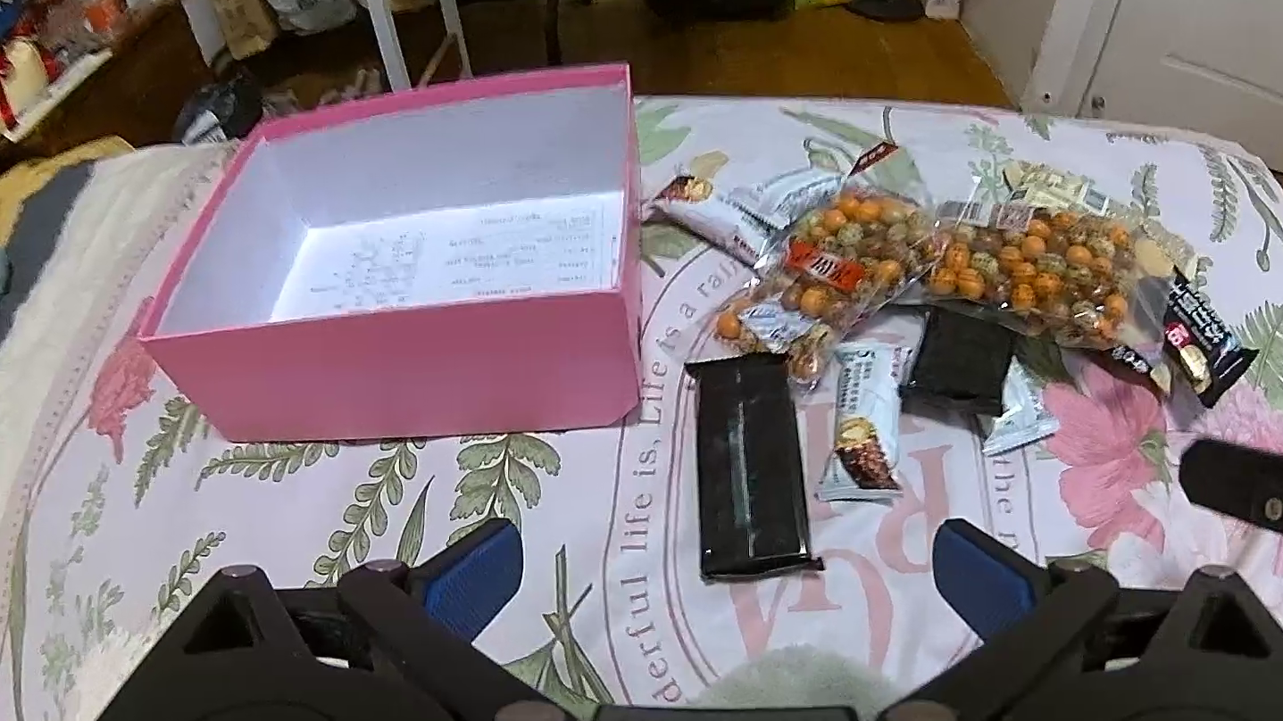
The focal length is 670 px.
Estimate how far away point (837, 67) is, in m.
1.411
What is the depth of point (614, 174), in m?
0.468
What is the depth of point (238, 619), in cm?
7.9
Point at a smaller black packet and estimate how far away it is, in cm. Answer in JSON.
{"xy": [957, 358], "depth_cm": 36.4}
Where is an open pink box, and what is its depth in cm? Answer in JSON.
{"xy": [399, 362], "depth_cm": 30.4}
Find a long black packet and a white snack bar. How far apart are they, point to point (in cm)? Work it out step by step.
Long black packet: at (753, 471), depth ≈ 33.5 cm
White snack bar: at (859, 426), depth ≈ 34.7 cm
Gap in the image plane ≈ 6.0 cm
Depth gap = 34.7 − 33.5 = 1.2 cm
Straight-line distance = √(gap in the image plane² + depth gap²) = √(6.0² + 1.2²) = 6.1 cm
